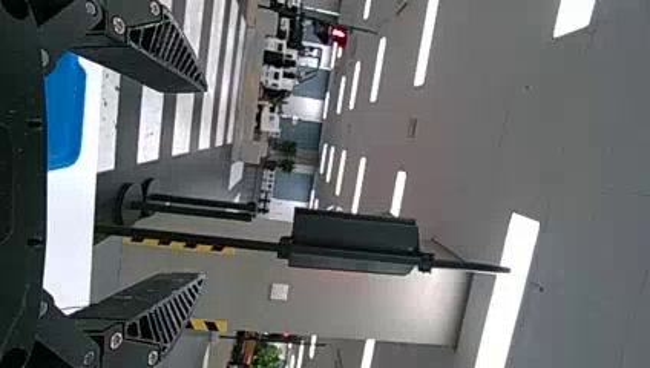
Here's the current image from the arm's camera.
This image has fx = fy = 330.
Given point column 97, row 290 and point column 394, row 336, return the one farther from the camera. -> Point column 394, row 336.
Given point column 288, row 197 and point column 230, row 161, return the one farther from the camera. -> Point column 288, row 197.
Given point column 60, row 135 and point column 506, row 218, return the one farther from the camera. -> Point column 506, row 218.
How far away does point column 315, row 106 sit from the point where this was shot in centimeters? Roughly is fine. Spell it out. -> Eight hundred eighty-five centimetres.
